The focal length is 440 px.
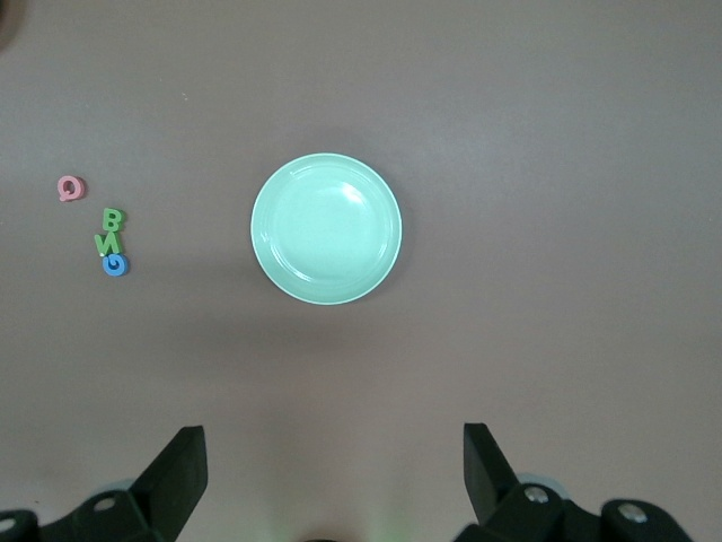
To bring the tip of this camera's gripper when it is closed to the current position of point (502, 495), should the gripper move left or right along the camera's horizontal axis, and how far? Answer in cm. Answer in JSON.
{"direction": "right", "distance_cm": 4.7}

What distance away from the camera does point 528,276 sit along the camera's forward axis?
23.48 inches

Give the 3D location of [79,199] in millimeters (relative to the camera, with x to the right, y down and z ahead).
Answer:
(-396, -103, 604)

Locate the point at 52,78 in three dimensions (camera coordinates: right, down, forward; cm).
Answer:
(-41.6, -26.0, 57.9)

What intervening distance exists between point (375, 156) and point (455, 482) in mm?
489

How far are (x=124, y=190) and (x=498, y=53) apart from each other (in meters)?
0.530

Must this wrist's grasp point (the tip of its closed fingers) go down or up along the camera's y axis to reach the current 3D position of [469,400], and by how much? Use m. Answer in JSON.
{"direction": "down", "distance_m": 0.124}

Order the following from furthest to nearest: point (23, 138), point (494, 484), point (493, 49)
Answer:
point (23, 138) → point (493, 49) → point (494, 484)

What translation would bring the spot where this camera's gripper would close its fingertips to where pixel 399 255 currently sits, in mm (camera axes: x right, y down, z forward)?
(61, -83, 435)

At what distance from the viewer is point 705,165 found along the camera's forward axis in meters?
0.565

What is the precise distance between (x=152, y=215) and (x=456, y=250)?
0.422 metres

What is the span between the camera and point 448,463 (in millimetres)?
645

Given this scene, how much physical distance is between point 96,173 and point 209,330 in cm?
26.6

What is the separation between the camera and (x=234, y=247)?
60.5 cm

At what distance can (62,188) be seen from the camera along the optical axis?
59.9cm

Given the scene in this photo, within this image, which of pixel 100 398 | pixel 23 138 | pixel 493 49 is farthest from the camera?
pixel 100 398

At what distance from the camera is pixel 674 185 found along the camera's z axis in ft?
1.871

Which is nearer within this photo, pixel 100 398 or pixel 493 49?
pixel 493 49

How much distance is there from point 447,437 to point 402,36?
0.554 metres

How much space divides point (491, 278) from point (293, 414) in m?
0.346

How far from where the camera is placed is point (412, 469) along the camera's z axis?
0.648 m

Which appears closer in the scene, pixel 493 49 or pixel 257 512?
pixel 493 49

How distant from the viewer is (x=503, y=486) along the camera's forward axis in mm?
113

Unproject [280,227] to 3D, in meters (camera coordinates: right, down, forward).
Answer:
(-0.113, -0.062, 0.595)

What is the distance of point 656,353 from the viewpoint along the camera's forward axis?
1.991 feet

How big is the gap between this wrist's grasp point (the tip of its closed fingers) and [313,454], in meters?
0.535
